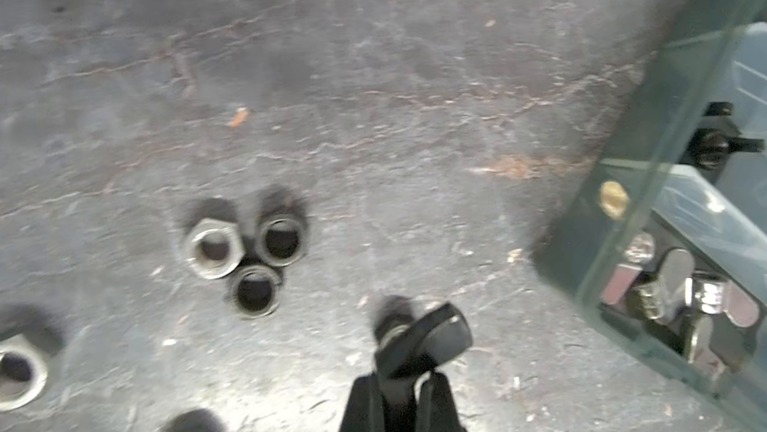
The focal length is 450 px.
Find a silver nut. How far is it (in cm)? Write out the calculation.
Location: (213, 243)
Edges: (206, 218), (220, 277)
Apparent size = √((220 - 206)² + (277 - 218)²) = 61 px
True size ≈ 2.3 cm
Distance from the camera = focal length · true size / apparent size = 450 · 2.3 / 61 = 17.0 cm
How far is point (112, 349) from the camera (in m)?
0.18
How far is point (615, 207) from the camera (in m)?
0.19
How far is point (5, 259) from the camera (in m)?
0.17
